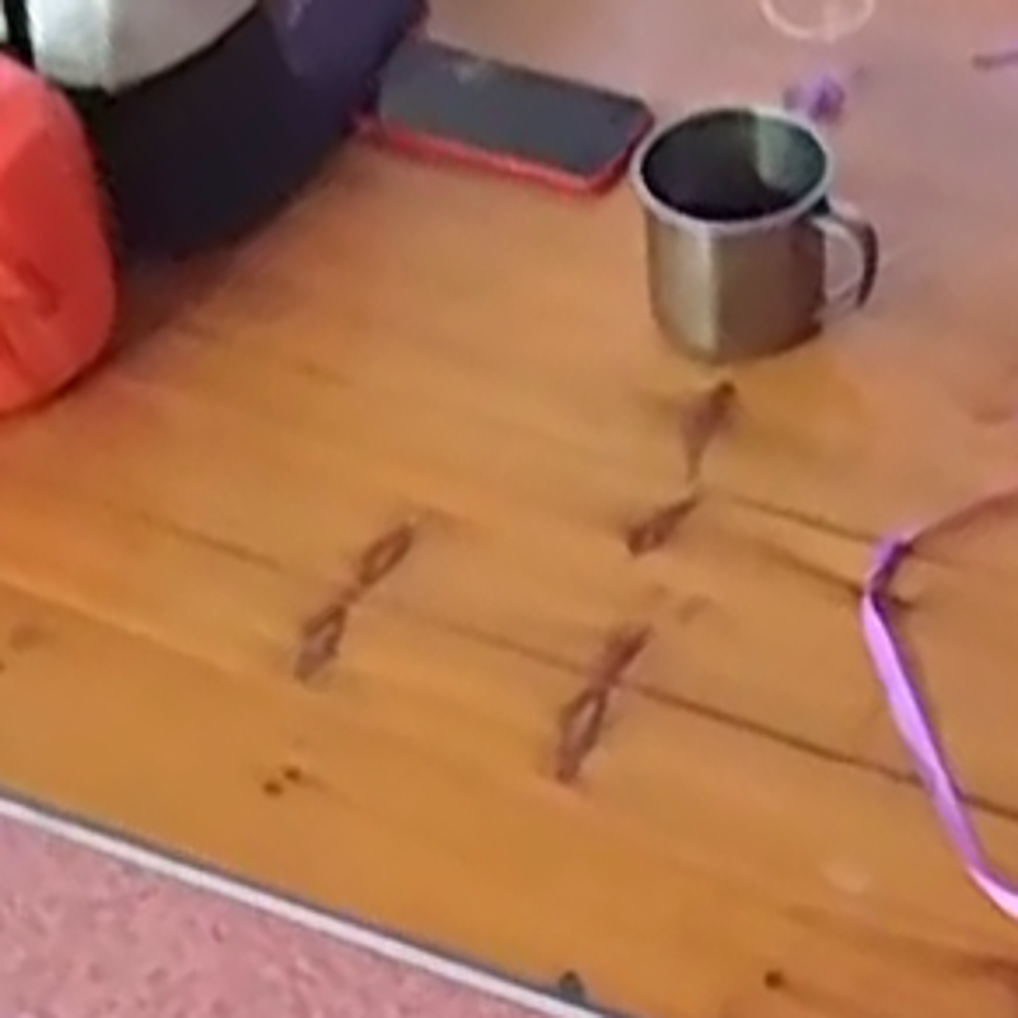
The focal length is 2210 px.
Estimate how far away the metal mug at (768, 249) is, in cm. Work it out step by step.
Edge pixels: (753, 104), (753, 359)
Physical span ≈ 11.2 cm
Span in the image = 359 − 104 = 255 px
Distance = focal length × physical span / span in the image = 2210 × 11.2 / 255 = 97.1 cm
